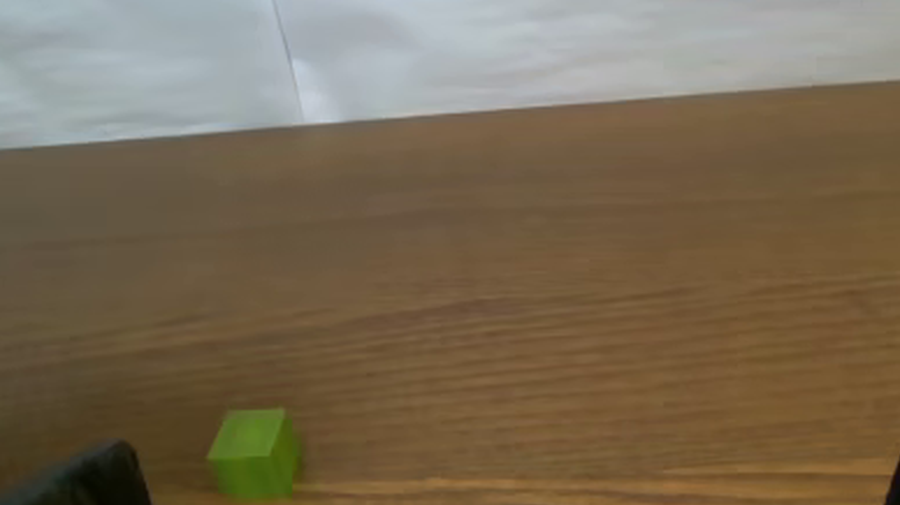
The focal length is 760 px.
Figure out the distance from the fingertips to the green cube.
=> 9 in.
